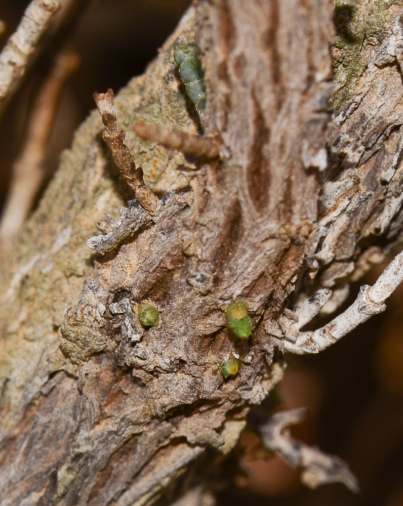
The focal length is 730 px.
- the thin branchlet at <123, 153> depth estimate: 8.2 cm
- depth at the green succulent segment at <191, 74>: 8.3 cm
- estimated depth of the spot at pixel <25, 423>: 9.7 cm
